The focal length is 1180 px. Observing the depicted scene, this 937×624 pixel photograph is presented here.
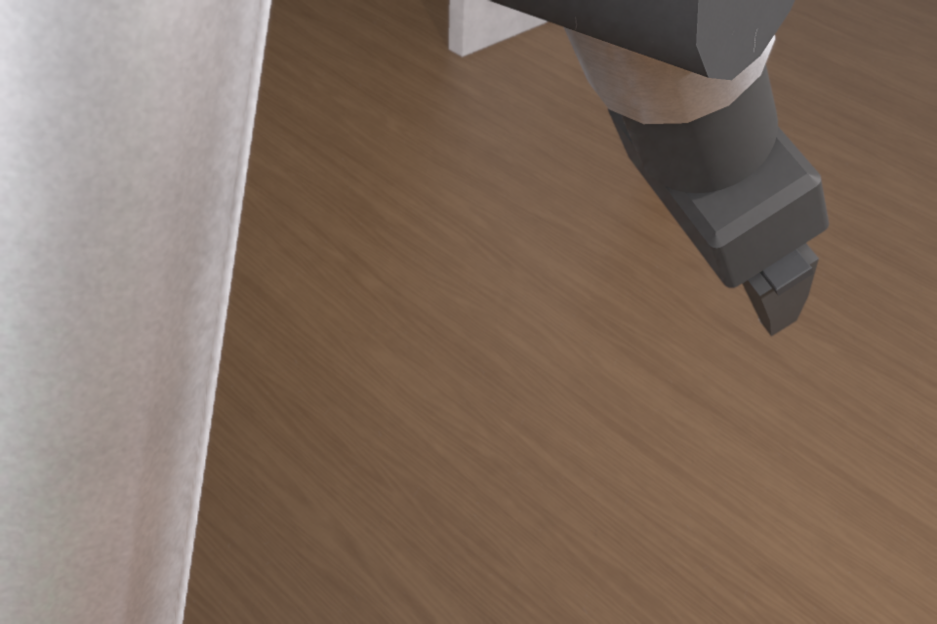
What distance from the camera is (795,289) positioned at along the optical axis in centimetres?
46.7

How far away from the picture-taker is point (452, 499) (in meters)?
1.670

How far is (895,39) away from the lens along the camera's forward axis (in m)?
2.807

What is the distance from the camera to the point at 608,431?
178.3cm

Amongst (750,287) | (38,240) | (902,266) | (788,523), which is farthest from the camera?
(902,266)

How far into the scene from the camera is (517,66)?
8.692 feet

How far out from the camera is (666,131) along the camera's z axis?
0.384 m

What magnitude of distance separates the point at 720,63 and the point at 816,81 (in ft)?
8.119

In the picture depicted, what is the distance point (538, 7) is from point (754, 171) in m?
0.125

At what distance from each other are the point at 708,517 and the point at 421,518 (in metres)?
0.403

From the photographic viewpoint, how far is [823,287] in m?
2.068

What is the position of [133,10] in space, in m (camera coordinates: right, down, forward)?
(-0.040, -0.036, 0.140)

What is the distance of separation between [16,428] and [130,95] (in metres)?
0.049

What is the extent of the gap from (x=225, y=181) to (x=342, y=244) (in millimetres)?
1970

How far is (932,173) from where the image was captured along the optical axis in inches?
92.99

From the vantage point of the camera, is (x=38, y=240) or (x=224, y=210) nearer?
(x=38, y=240)

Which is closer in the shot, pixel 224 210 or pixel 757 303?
pixel 224 210

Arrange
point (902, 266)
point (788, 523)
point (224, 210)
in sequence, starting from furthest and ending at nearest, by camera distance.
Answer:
point (902, 266), point (788, 523), point (224, 210)

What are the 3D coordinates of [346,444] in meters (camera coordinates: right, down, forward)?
(-0.180, 0.195, 1.747)

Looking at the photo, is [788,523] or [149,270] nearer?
[149,270]

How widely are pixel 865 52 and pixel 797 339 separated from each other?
1.095 metres

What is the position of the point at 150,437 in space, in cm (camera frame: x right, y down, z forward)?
(-4.6, 1.8, 17.2)

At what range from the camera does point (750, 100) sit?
0.381 metres
